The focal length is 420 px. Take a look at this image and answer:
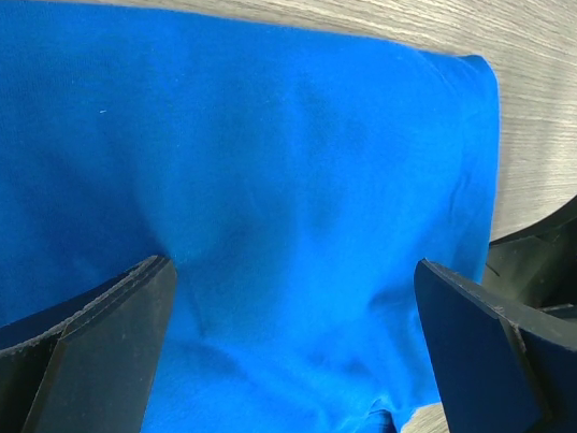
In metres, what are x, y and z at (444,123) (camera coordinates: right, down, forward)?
(0.072, -0.043, 0.193)

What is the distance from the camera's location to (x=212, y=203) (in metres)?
0.151

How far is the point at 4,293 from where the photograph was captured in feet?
0.408

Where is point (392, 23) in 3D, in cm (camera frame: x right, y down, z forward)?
(5.2, -9.5, 20.6)

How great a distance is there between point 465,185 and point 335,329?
0.100m

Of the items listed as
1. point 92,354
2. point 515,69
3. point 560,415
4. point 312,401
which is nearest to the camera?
point 560,415

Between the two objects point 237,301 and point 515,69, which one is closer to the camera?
point 237,301

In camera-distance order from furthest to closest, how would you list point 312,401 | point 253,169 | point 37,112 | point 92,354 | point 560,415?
1. point 312,401
2. point 253,169
3. point 37,112
4. point 92,354
5. point 560,415

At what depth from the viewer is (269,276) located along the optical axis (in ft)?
0.551

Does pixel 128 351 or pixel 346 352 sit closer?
pixel 128 351

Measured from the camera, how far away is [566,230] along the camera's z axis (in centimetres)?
24.4

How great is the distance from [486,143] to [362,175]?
3.18 inches

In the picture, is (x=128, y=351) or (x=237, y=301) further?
(x=237, y=301)

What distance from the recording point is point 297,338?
183 mm

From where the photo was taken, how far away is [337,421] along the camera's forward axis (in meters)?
0.213

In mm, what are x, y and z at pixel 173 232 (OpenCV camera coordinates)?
(-39, 6, 146)

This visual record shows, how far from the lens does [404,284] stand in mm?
217

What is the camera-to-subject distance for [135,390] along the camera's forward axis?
0.116 meters

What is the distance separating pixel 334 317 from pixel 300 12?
0.441 feet

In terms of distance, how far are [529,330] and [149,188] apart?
0.112 m

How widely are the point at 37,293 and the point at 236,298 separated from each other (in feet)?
0.219

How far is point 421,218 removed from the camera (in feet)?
0.677

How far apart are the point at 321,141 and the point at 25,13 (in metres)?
0.101
